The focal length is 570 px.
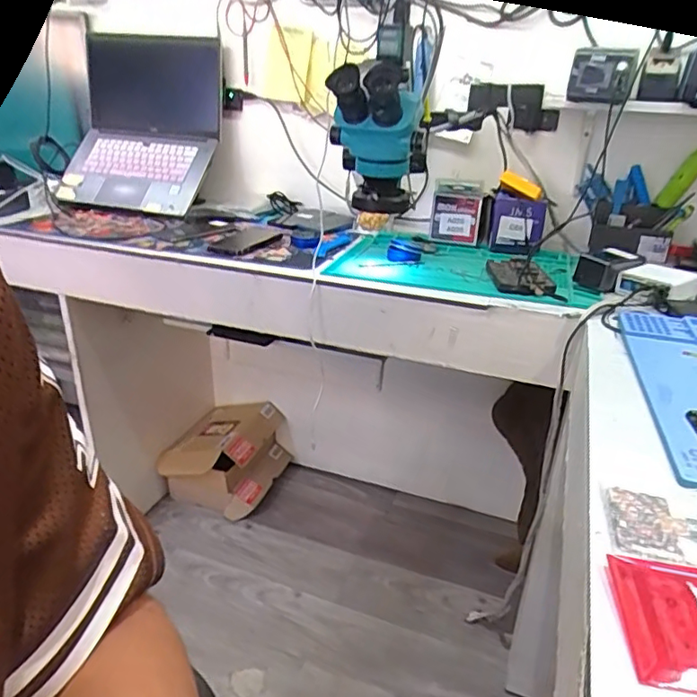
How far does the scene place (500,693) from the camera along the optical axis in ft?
3.649

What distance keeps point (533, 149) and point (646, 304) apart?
0.341 metres

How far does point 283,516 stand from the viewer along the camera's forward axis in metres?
1.543

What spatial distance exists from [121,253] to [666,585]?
960 millimetres

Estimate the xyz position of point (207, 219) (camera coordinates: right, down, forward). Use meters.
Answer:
(-0.285, -0.259, 1.152)

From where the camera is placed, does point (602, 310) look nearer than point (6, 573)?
No

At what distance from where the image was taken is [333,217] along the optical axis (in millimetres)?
1244

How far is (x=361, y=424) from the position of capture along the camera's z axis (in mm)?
1541

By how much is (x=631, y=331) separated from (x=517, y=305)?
0.167 metres

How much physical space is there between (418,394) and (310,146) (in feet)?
2.027

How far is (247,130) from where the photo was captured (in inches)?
47.47

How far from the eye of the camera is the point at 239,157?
4.057 ft

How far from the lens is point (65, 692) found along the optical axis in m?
0.271

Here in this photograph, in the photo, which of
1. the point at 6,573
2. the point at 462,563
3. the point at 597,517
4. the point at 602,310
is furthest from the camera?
the point at 462,563

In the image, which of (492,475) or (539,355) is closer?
(539,355)

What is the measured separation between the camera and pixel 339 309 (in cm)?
91.7

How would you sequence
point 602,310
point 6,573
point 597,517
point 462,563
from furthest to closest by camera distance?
1. point 462,563
2. point 602,310
3. point 597,517
4. point 6,573

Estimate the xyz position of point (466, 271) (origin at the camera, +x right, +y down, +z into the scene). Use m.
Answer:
(0.200, -0.130, 0.968)

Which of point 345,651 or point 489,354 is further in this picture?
point 345,651

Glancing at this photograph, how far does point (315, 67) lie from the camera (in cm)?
104.2

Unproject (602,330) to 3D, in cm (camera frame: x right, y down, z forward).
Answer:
(34.6, -2.4, 78.0)

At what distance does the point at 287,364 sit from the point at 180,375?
1.339ft

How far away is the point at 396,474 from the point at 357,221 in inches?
29.45
